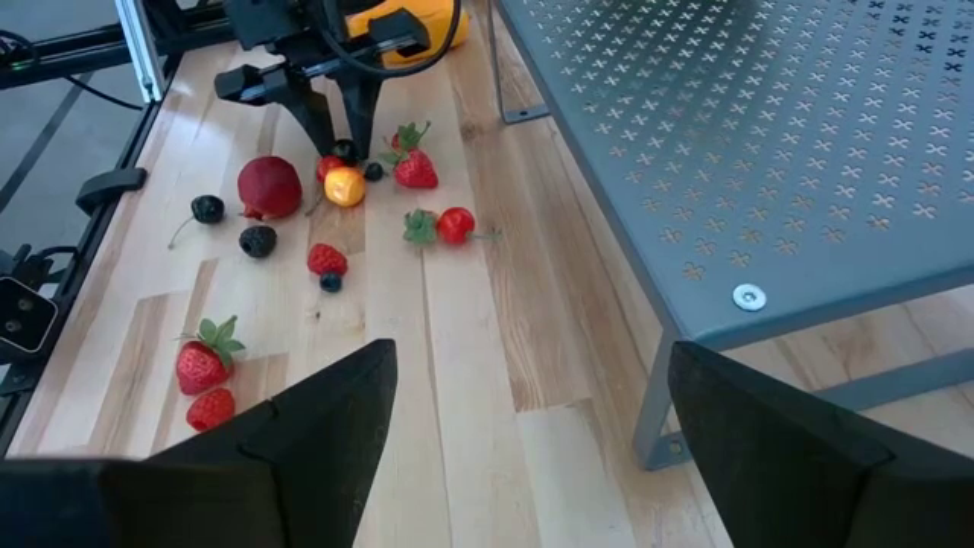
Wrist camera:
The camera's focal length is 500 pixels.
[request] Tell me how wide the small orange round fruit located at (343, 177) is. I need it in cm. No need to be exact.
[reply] ~3 cm
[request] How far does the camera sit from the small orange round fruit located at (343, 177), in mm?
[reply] ~384 mm
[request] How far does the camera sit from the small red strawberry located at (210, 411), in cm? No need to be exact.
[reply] ~29 cm
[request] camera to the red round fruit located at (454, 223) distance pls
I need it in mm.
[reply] ~349 mm
